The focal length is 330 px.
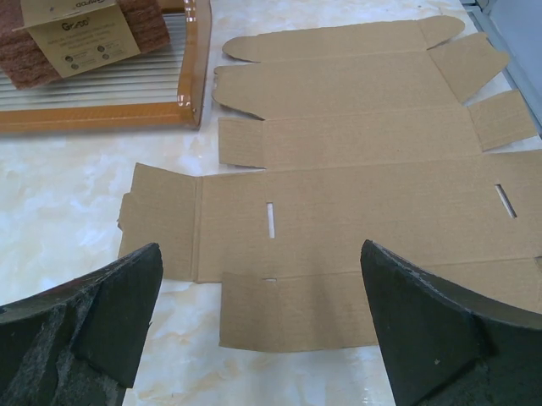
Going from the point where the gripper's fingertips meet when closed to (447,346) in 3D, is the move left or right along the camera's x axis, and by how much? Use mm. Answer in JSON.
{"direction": "right", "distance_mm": 47}

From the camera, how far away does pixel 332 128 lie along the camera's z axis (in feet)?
0.96

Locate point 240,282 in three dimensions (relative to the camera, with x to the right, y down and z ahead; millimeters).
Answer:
(-19, 49, 213)

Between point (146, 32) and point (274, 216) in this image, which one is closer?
point (274, 216)

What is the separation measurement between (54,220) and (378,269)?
24.3 cm

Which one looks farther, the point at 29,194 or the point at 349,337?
the point at 29,194

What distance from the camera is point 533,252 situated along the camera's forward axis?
0.23 metres

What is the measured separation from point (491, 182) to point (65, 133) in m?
0.37

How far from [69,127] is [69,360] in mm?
255

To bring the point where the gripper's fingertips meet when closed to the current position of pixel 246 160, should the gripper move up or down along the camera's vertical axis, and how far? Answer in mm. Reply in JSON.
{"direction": "up", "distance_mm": 57}

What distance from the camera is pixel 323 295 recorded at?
0.22 m

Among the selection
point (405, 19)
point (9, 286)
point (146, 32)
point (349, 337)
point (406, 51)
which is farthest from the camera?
point (405, 19)

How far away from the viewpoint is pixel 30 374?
0.07 metres

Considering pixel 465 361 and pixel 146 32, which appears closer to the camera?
pixel 465 361

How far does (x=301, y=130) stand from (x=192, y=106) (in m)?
0.10

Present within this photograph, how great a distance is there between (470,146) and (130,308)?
0.28 meters

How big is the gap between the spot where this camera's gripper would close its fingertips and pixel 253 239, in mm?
91

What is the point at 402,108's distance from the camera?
0.989 ft

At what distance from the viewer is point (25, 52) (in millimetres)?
277

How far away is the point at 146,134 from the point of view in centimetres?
29.6

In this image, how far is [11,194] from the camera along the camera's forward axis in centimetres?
26.7

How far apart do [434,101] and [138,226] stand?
0.911 ft

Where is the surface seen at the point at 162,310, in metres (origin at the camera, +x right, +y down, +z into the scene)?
(-0.071, 0.069, 0.216)

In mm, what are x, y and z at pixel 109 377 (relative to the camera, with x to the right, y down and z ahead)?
(-48, 52, 98)

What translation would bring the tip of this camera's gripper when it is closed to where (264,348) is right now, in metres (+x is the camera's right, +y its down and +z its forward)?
(0.000, 0.067, 0.051)

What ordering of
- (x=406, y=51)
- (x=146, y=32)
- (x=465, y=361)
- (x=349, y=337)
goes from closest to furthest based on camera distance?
1. (x=465, y=361)
2. (x=349, y=337)
3. (x=146, y=32)
4. (x=406, y=51)

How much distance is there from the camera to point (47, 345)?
70 mm
